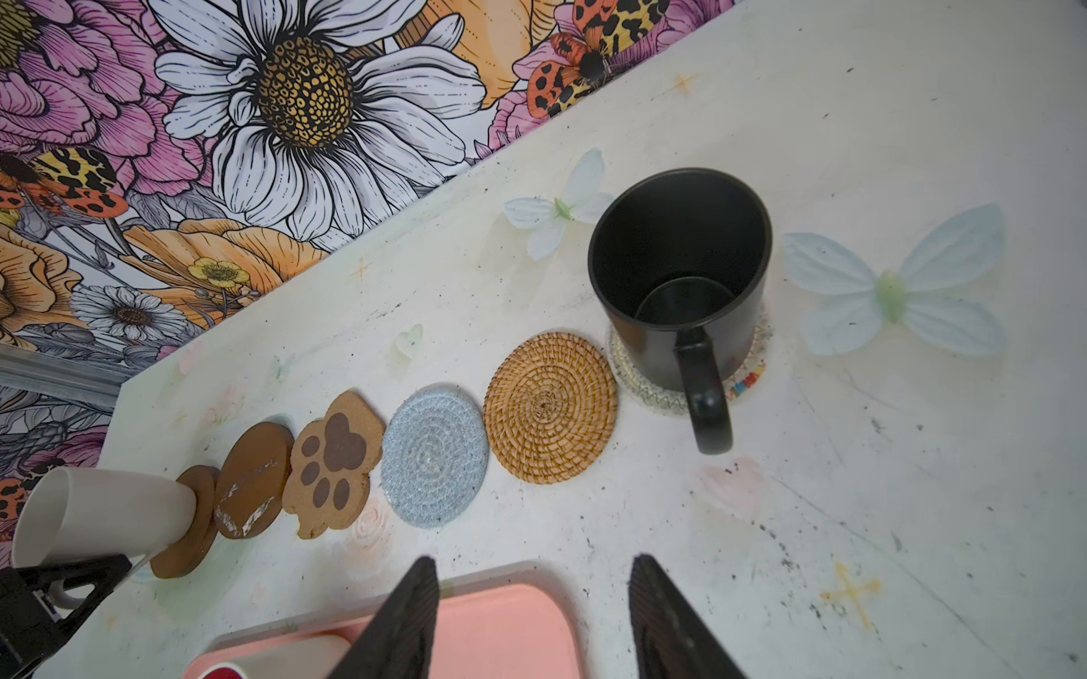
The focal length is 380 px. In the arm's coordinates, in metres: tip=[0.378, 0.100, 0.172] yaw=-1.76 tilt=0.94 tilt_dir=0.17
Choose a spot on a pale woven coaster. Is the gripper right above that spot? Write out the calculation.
Pale woven coaster: at (746, 377)
Spot straight below the gripper: (645, 547)
Offset right in the image ≈ 0.072 m
Offset up in the image ≈ 0.090 m
Image right, in the arm's axes = (cos(yaw), sin(yaw)) = (cos(-1.76), sin(-1.76)) = (-0.188, -0.982)
Image up, in the arm's axes = (-sin(yaw), cos(yaw)) = (0.982, -0.188)
Move = offset right · image right + offset up · image up = 0.072 · (-0.188, -0.982) + 0.090 · (0.982, -0.188) = (0.075, -0.088) m
Target = tip + move = (0.378, 0.100) + (0.075, -0.088) = (0.453, 0.012) m
Length of the move = √(0.075² + (-0.088)²) = 0.116 m
Lined up (within 0.02 m)? 0.116 ≥ 0.02, so no
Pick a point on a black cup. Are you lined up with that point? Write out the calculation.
Black cup: at (677, 282)
Spot straight below the gripper: (645, 547)
Offset right in the image ≈ 0.042 m
Offset up in the image ≈ 0.152 m
Image right, in the arm's axes = (cos(yaw), sin(yaw)) = (cos(-1.76), sin(-1.76)) = (-0.188, -0.982)
Image up, in the arm's axes = (-sin(yaw), cos(yaw)) = (0.982, -0.188)
Move = offset right · image right + offset up · image up = 0.042 · (-0.188, -0.982) + 0.152 · (0.982, -0.188) = (0.141, -0.070) m
Target = tip + move = (0.378, 0.100) + (0.141, -0.070) = (0.519, 0.030) m
Length of the move = √(0.141² + (-0.070)²) = 0.157 m
Lined up (within 0.02 m)? 0.157 ≥ 0.02, so no
